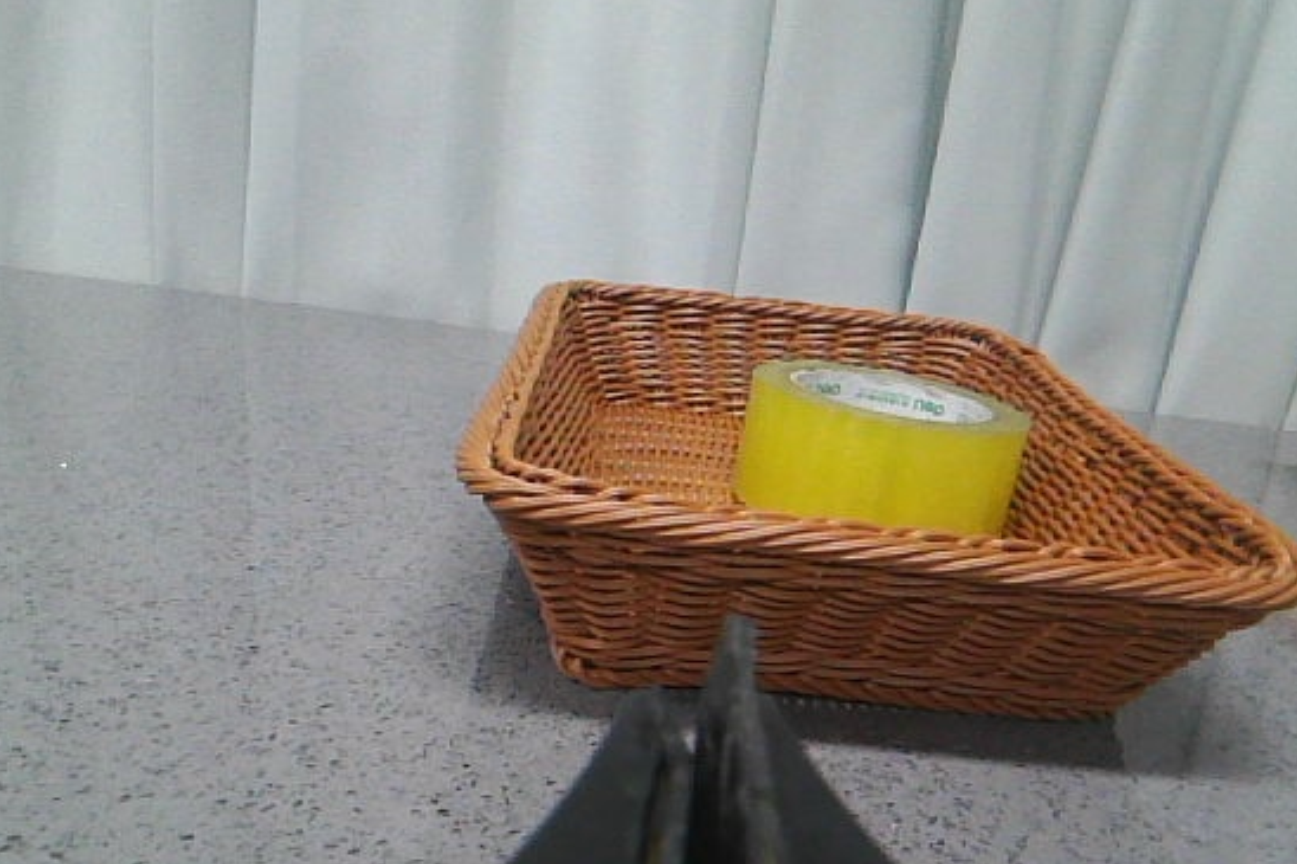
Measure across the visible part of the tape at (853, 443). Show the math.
Real size ≈ 10.5 cm
Opposite edges: (744, 428), (1018, 468)
Apparent size = √((1018 - 744)² + (468 - 428)²) = 277 px
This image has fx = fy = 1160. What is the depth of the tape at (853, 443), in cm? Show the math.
Depth = focal length × real size / apparent size = 1160 × 10.5 / 277 = 44.0 cm
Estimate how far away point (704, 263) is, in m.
0.763
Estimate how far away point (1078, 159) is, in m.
0.758
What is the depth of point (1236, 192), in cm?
76.7
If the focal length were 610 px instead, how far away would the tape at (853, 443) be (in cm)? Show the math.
Depth = focal length × real size / apparent size = 610 × 10.5 / 277 = 23.1 cm
